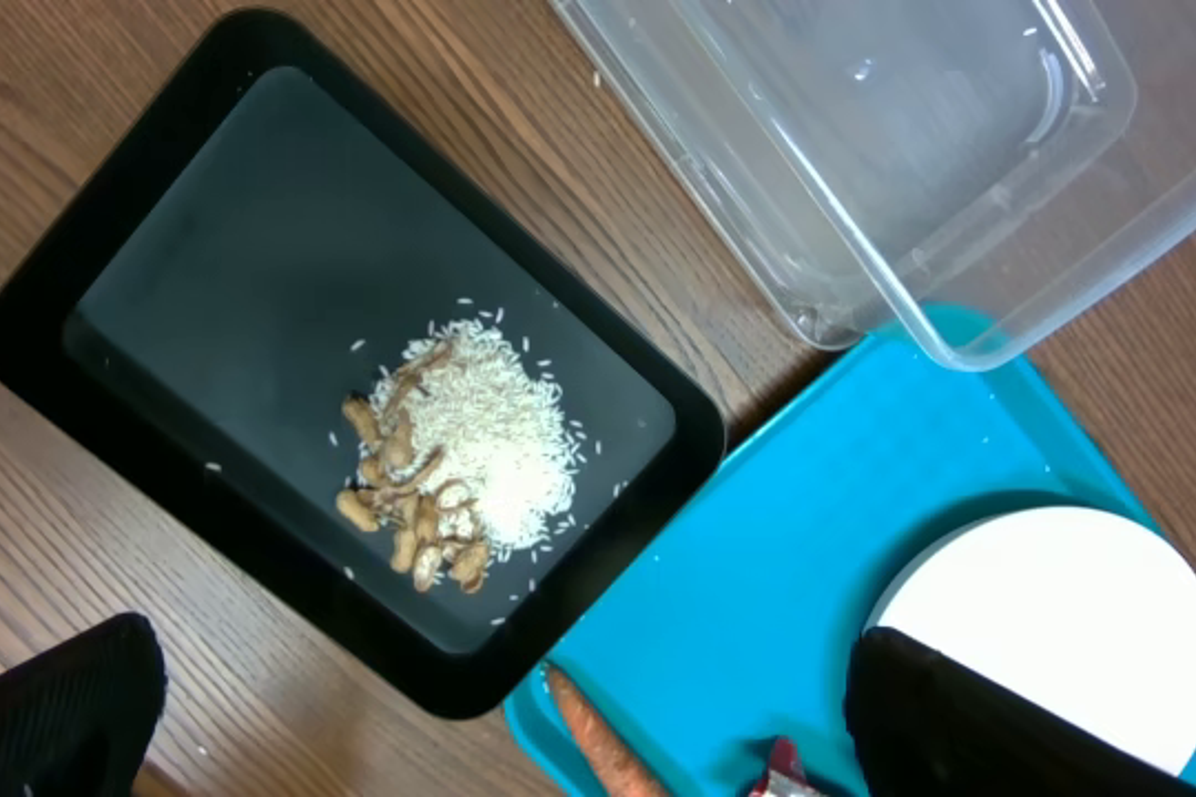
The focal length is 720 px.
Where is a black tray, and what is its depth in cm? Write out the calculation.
Pixel: (275, 233)
Edges: (105, 164), (602, 591)
Size in the image = sqrt((602 - 105)^2 + (591 - 164)^2) = 655 px
Real size: about 27.1 cm
Distance from the camera = focal length * real size / size in the image = 720 * 27.1 / 655 = 29.8 cm
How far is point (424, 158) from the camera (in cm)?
31.5
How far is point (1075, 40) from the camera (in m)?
0.327
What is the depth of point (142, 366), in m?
0.328
